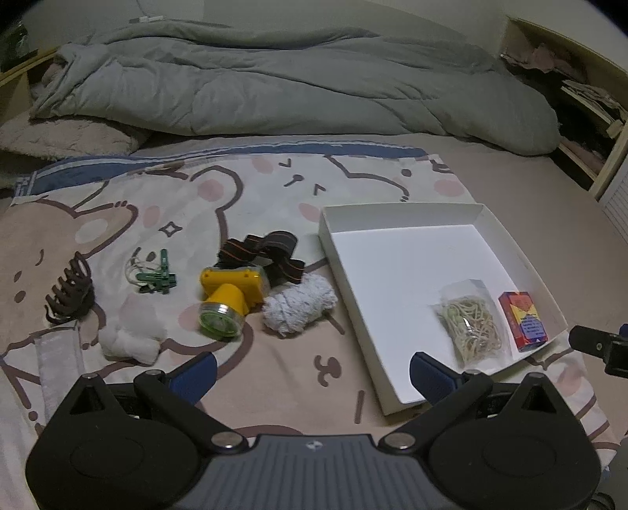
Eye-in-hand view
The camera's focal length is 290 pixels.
Prompt: How far from the camera would you say the point at column 296, row 305 is?
A: 100.5 centimetres
B: 16.1 centimetres
C: 54.6 centimetres
D: 29.6 centimetres
Response: D

Prompt: How far away from the viewer does the grey duvet at pixel column 294, row 86 sit?
A: 32.1 centimetres
B: 58.8 centimetres
C: 17.6 centimetres
Response: B

Prompt: Is the dark strap at pixel column 279, row 246 less than 20 centimetres from the camera?
A: Yes
B: No
Response: B

Prompt: Which one is more distant from the lens: the cartoon-bear sheet at pixel column 196, row 204 or the point at column 295, row 41?
A: the point at column 295, row 41
B: the cartoon-bear sheet at pixel column 196, row 204
Response: A

Prompt: Which is the more distant of the point at column 183, row 290 and the shallow white box at pixel column 393, row 220?
A: the shallow white box at pixel column 393, row 220
B: the point at column 183, row 290
Response: A

